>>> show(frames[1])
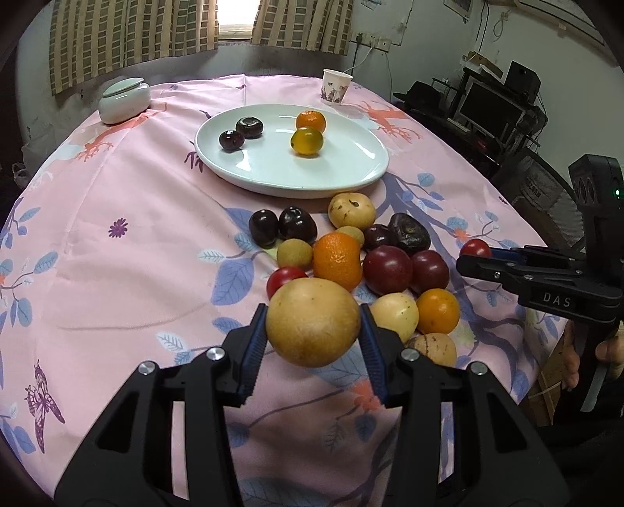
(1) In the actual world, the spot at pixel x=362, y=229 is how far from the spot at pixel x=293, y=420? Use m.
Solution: roughly 0.168m
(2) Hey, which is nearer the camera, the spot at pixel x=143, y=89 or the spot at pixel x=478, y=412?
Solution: the spot at pixel x=478, y=412
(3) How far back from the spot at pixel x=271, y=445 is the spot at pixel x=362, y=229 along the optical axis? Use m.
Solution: roughly 0.118m
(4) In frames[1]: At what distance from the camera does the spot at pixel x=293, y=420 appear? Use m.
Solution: roughly 0.113m
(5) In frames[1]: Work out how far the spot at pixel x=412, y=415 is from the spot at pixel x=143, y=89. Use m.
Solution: roughly 0.649m
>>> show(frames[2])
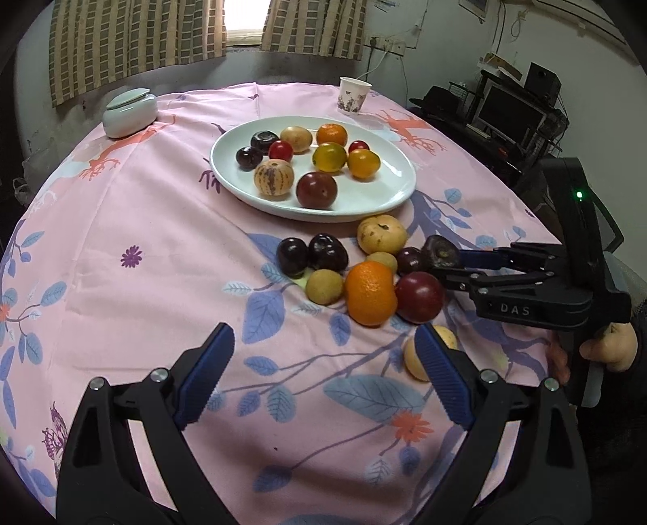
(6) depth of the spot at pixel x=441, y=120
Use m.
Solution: roughly 1.063m
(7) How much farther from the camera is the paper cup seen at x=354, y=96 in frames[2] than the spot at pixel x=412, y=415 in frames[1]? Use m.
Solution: 0.414m
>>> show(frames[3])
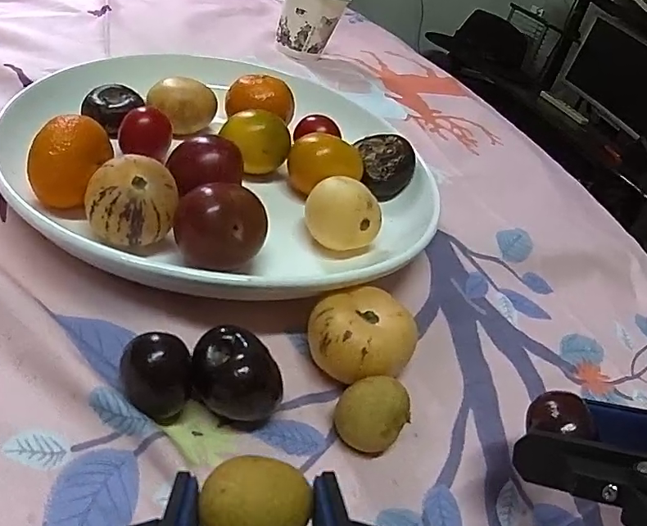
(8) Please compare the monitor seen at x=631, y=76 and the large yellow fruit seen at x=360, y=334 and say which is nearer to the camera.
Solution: the large yellow fruit
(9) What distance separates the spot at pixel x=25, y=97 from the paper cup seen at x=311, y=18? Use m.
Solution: roughly 0.330m
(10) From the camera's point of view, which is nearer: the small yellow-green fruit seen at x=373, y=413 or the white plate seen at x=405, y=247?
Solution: the small yellow-green fruit
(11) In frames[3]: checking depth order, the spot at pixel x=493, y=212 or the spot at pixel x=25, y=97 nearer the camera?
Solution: the spot at pixel x=25, y=97
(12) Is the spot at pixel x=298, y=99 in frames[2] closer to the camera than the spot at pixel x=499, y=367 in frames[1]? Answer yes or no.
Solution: no
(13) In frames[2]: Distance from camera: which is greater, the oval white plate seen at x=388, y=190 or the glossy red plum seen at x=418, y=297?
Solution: the oval white plate
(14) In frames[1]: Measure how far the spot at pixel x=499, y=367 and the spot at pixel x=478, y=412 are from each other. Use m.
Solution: roughly 0.140m
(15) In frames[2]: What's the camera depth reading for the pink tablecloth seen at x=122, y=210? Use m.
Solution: roughly 0.217m
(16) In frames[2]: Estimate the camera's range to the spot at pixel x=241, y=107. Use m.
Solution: roughly 0.463m
